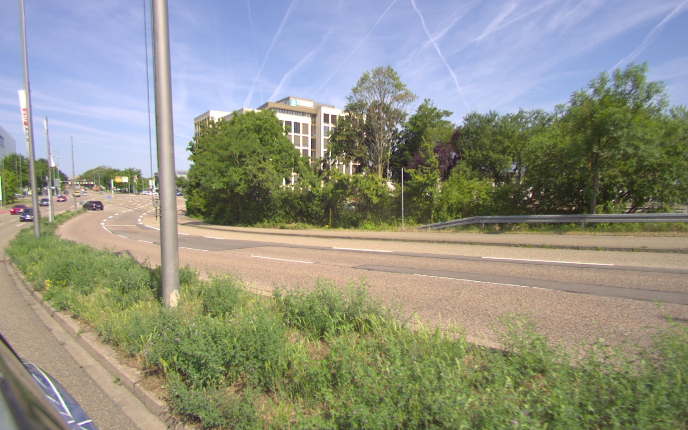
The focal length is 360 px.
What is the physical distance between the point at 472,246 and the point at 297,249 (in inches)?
263

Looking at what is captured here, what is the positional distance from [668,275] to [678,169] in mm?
12594

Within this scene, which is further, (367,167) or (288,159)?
(367,167)

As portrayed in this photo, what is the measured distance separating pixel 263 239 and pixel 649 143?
57.2 feet

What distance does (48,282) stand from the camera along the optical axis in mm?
6705

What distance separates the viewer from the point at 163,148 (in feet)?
14.5

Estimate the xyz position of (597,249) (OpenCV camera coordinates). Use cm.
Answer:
(806, 109, 1110)

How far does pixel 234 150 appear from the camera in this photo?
109ft

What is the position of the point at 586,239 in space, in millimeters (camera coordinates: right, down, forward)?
(8913, 886, 12875)

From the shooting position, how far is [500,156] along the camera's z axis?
27.9m

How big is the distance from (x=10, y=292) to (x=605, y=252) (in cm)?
1515

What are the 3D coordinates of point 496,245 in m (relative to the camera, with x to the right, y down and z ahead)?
(5.80, 1.12, 13.17)

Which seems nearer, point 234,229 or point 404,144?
point 234,229

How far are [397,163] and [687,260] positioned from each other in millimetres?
35964

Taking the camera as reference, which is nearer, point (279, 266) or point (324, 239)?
point (279, 266)

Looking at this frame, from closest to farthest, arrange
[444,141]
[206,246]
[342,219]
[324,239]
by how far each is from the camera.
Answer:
[206,246] < [324,239] < [342,219] < [444,141]

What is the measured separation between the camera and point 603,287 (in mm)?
5677

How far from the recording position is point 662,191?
15.9 metres

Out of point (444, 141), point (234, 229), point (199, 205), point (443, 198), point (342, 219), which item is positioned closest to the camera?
point (443, 198)

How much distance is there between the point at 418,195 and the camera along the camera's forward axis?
22942 millimetres

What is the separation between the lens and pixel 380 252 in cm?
1215

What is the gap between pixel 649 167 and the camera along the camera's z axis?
1773 cm

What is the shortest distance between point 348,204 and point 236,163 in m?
15.2
